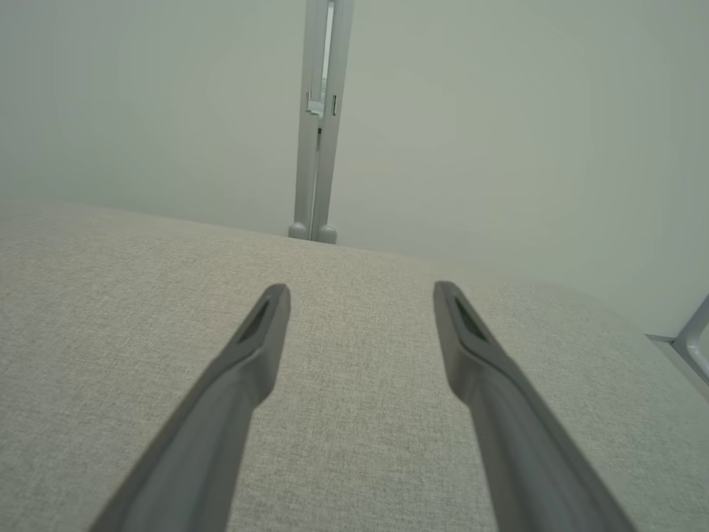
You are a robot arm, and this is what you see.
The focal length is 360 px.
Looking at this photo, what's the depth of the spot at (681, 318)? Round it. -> 0.90 metres.
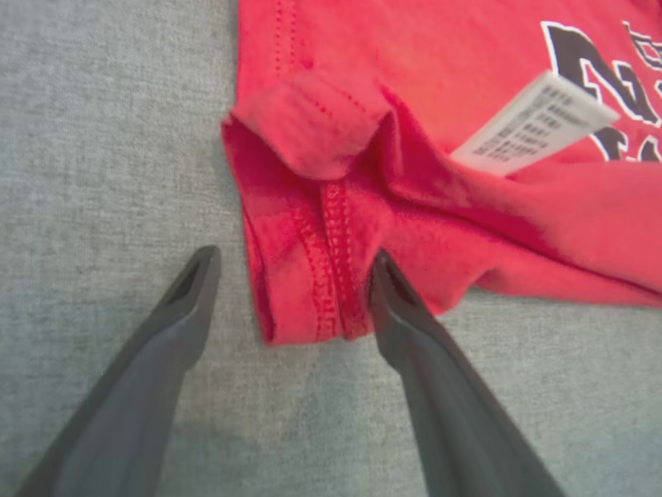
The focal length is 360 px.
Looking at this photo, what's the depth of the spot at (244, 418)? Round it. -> 0.09 metres.
